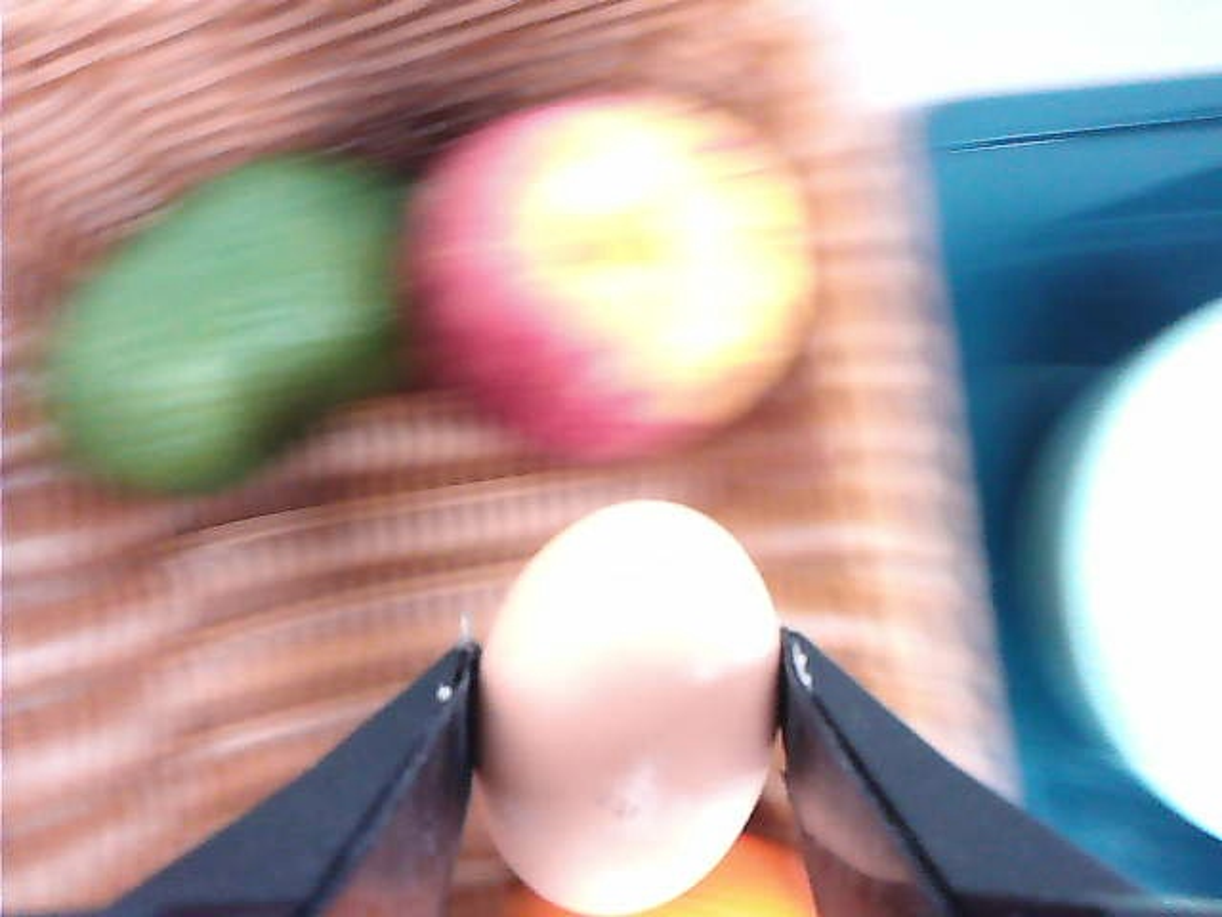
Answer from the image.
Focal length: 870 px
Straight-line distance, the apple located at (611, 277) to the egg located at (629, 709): 0.08 m.
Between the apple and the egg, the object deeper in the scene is the apple.
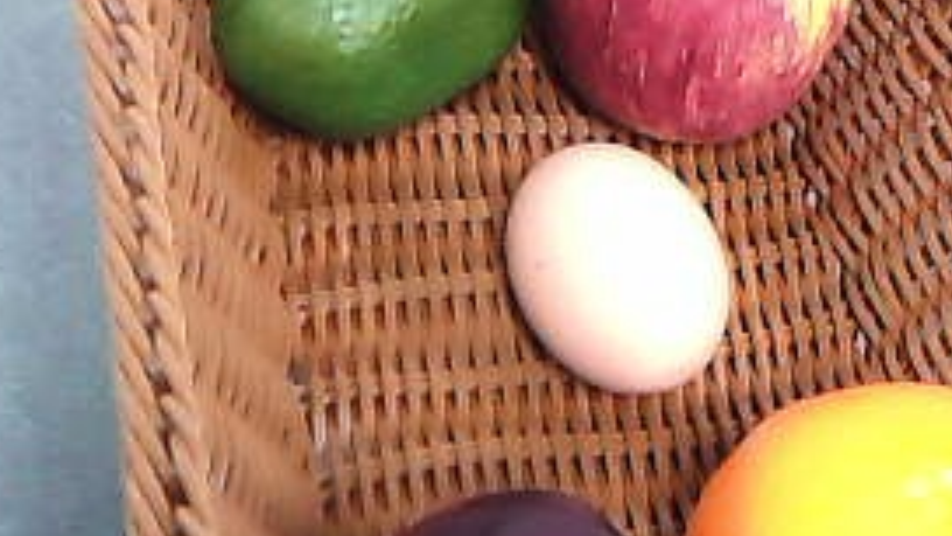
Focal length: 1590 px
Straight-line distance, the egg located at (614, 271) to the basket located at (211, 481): 0.10 m.
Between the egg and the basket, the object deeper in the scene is the egg.
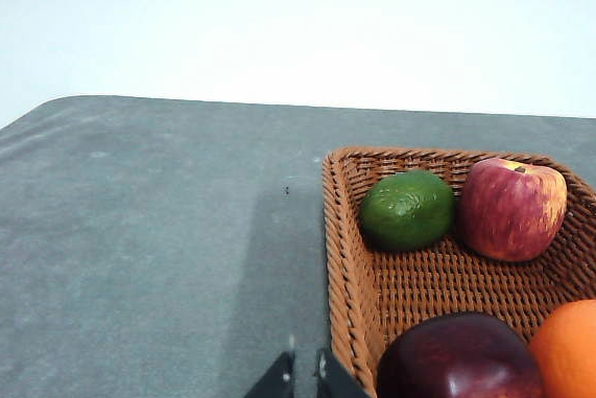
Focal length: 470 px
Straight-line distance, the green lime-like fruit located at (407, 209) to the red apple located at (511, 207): 0.07 m.
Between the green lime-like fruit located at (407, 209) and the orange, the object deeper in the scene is the green lime-like fruit.
